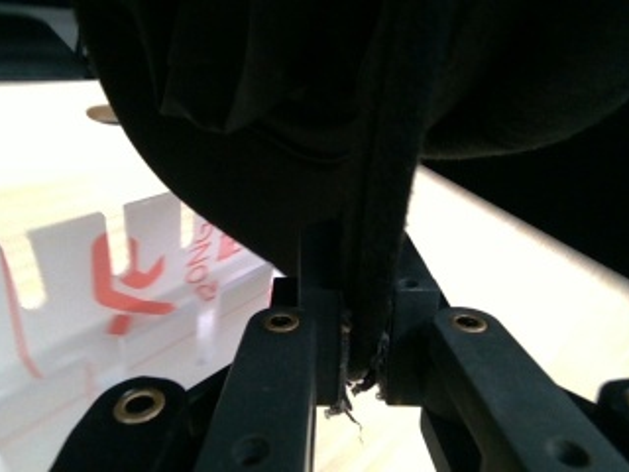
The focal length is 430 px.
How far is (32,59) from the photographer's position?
3.267 feet

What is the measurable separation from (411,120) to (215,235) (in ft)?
0.632

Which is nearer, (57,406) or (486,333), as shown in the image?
(486,333)

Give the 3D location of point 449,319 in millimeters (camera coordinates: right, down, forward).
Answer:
(24, 15, 75)

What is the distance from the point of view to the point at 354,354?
83 millimetres

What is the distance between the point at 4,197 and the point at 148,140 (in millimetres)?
176

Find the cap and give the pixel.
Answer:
(291,118)

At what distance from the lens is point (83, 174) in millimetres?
313

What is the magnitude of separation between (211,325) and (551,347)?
0.223 metres

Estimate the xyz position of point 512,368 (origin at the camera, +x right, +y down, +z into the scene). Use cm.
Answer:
(2.9, 1.9, 6.2)

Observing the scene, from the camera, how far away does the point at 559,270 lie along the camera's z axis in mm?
371

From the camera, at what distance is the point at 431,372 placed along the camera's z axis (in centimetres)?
7.7

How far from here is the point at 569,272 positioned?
1.218ft

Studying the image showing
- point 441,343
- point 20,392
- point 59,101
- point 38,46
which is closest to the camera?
point 441,343

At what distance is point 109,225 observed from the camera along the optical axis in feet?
0.594

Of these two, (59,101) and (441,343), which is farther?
(59,101)

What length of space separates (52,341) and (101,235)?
0.181 feet

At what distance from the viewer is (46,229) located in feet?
0.529
